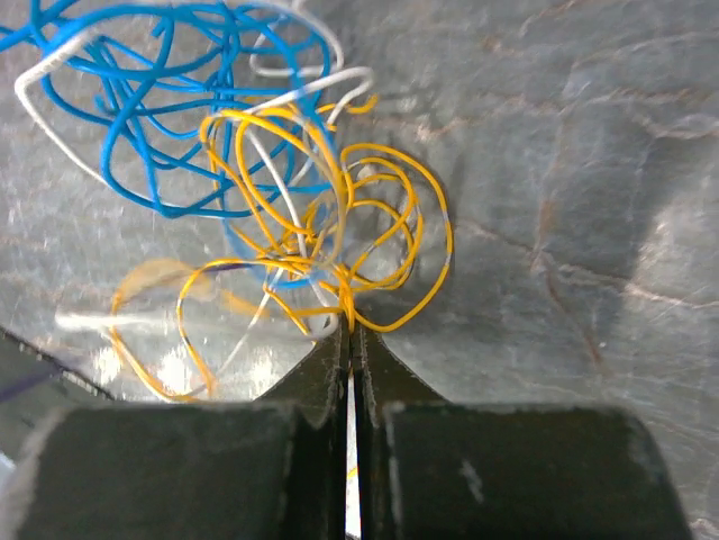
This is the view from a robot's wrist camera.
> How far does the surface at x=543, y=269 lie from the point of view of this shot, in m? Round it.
0.12
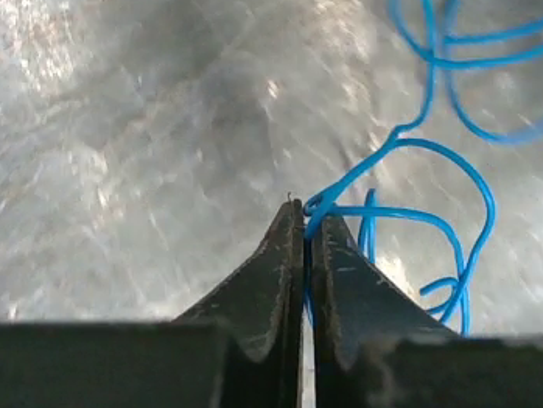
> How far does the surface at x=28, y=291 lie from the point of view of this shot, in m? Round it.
0.19
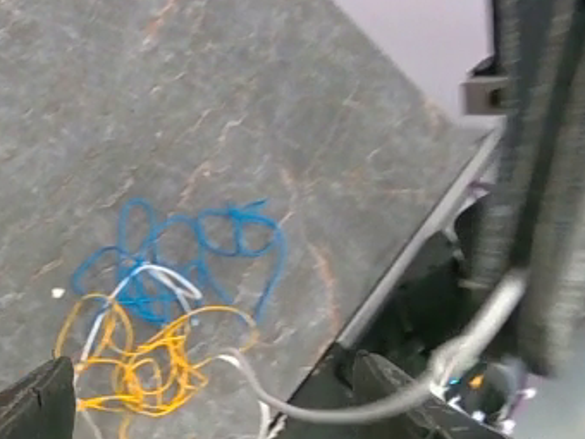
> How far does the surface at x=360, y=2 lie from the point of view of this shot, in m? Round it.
0.74
